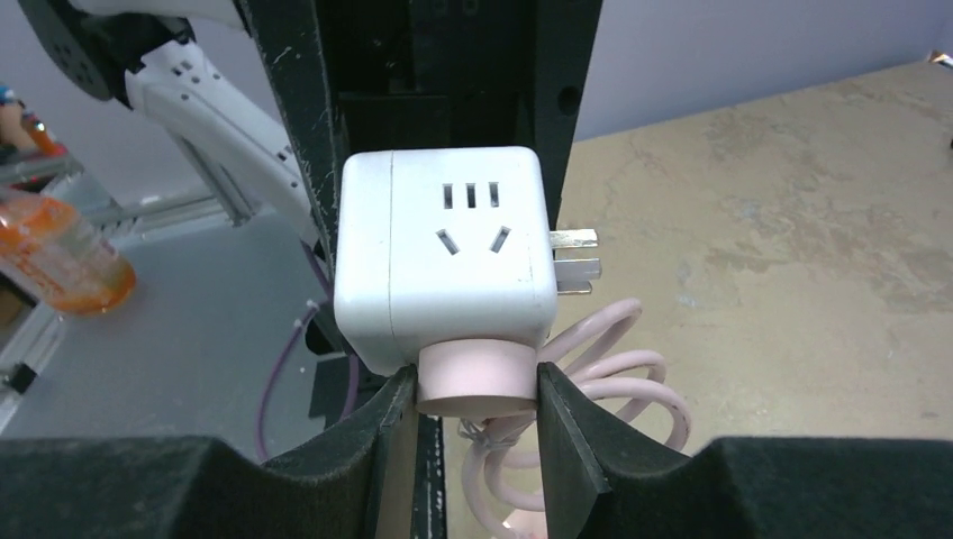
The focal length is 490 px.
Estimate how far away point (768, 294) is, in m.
0.456
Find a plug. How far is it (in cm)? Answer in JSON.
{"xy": [445, 283], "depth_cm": 12.5}
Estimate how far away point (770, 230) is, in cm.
51.1
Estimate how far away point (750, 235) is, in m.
0.512
